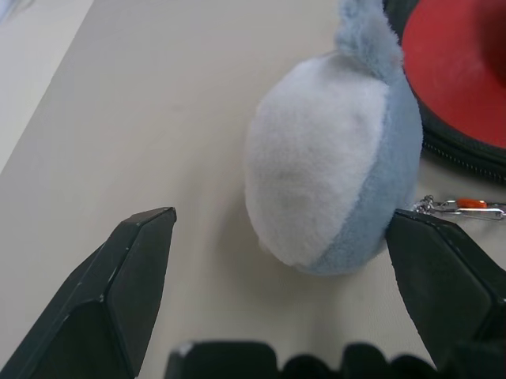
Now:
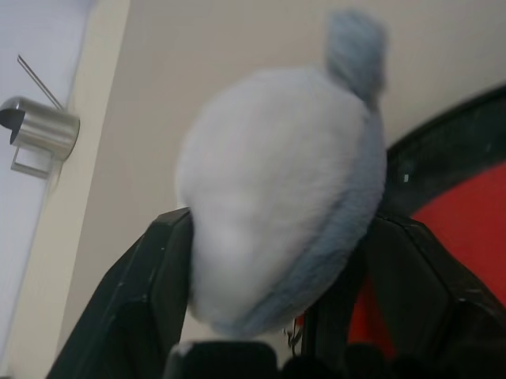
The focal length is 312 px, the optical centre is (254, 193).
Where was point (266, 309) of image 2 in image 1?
moved
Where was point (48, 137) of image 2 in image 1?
out of view
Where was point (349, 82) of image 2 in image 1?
moved
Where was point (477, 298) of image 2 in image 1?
on the gripper
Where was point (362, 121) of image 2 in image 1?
moved
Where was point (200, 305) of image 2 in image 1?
moved
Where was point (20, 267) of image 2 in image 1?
out of view
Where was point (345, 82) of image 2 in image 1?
moved
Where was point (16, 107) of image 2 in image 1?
out of view
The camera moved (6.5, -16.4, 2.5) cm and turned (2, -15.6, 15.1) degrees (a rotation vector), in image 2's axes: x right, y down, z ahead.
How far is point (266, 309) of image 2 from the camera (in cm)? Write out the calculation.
Match in image 1: it moved, so can't triangulate
Depth ≈ 8.0 cm
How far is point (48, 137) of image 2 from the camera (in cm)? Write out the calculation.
Match in image 1: out of view, so can't triangulate
Depth ≈ 48.5 cm
